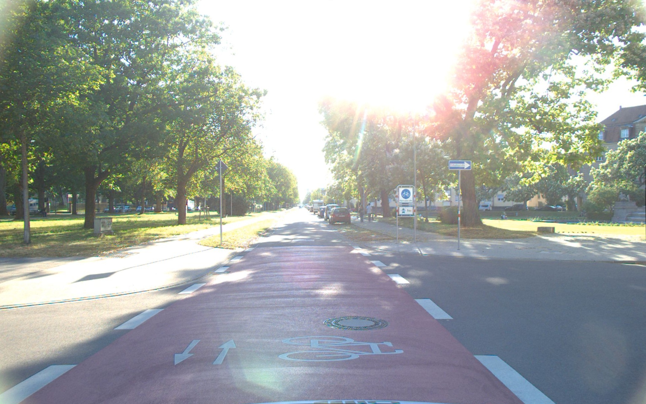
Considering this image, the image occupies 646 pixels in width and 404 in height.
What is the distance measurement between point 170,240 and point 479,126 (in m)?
15.5

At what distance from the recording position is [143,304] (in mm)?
8787

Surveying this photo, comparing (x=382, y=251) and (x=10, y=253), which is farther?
(x=382, y=251)

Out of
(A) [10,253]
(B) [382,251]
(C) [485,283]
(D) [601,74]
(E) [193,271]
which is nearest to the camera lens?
(C) [485,283]

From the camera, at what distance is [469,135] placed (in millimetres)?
25221

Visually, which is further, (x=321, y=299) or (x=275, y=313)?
(x=321, y=299)

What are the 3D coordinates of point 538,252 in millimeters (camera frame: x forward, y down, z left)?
(16851, 1590, -6509)

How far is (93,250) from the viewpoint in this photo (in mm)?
17068

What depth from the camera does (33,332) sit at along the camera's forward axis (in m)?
6.78

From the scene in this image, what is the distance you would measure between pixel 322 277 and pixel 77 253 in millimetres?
8527

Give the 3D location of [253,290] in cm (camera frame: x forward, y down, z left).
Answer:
(993, 160, 137)

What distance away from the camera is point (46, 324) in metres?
7.24

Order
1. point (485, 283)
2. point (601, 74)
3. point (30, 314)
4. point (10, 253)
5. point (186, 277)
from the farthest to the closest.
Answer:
point (601, 74) > point (10, 253) > point (186, 277) > point (485, 283) > point (30, 314)

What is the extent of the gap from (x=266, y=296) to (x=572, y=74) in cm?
2352

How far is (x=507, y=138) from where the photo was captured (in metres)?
25.4

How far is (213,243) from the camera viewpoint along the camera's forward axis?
21.7 meters

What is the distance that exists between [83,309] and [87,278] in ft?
11.5

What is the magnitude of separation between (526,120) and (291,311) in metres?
21.0

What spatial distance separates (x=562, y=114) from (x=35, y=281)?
27492 millimetres

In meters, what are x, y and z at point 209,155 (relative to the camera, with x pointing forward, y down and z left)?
(37.18, -2.82, 8.10)

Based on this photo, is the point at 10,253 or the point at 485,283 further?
the point at 10,253

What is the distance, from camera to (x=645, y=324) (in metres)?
7.09

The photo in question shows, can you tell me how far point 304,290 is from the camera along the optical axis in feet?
32.1
